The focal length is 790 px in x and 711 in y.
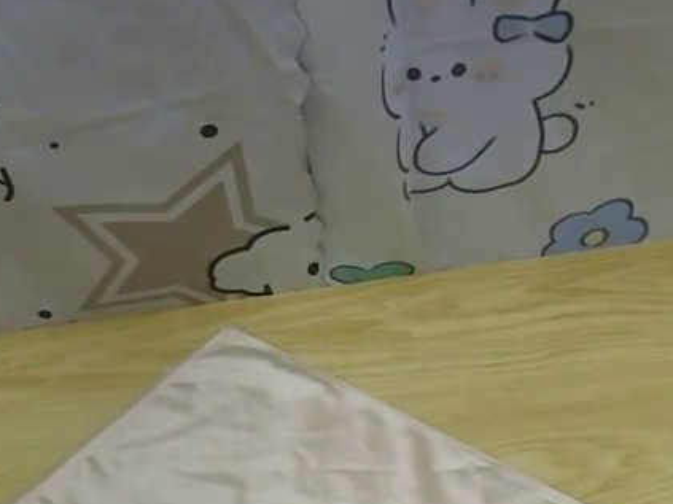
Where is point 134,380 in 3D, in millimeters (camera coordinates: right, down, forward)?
(-180, 129, 690)

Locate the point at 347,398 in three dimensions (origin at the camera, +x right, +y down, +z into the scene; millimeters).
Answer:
(7, 134, 668)

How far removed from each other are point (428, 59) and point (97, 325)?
399 millimetres

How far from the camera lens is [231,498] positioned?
59.5cm

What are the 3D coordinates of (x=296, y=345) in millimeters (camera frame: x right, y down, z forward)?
(-37, 92, 715)

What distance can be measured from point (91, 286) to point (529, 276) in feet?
1.318

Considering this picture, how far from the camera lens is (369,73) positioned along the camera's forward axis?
60.7 cm

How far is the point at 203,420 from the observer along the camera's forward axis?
2.131ft

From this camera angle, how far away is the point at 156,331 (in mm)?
741

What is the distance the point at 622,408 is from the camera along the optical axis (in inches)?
26.23

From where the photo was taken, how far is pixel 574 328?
0.729 m

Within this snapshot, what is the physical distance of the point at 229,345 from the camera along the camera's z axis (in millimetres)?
715

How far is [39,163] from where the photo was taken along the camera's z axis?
0.592m

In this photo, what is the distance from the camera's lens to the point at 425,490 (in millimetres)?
604
